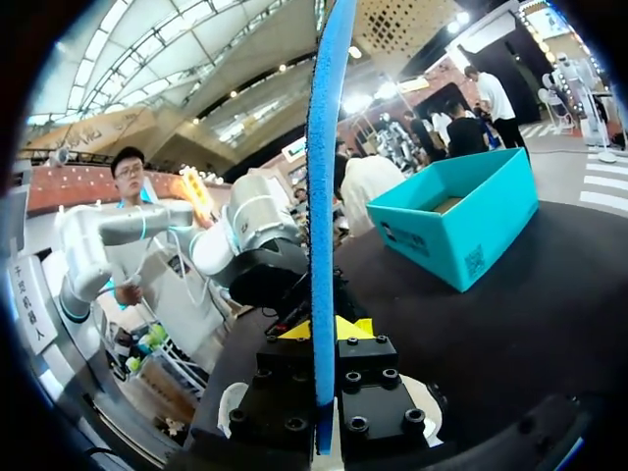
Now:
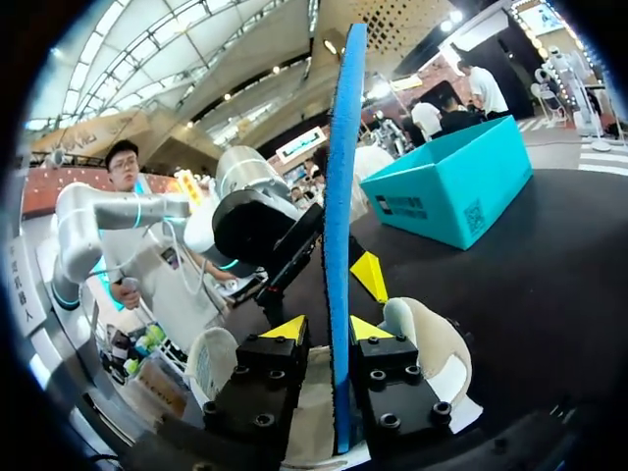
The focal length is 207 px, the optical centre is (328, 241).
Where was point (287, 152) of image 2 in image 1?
[292, 151]
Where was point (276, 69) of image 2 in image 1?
[282, 67]
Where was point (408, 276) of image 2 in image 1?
[408, 310]
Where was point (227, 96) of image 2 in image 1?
[233, 94]
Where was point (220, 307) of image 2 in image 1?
[225, 314]
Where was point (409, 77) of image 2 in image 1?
[416, 78]
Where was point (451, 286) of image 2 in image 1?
[444, 329]
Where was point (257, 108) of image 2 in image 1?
[263, 106]
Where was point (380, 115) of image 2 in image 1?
[386, 117]
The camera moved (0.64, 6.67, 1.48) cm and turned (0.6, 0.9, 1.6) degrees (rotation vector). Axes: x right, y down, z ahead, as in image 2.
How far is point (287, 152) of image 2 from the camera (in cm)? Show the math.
Same point in image 1: (292, 151)
Lens distortion: too large to triangulate
Depth ≈ 642.6 cm
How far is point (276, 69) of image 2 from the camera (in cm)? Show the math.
Same point in image 1: (282, 67)
Lens distortion: too large to triangulate
Depth ≈ 439.8 cm
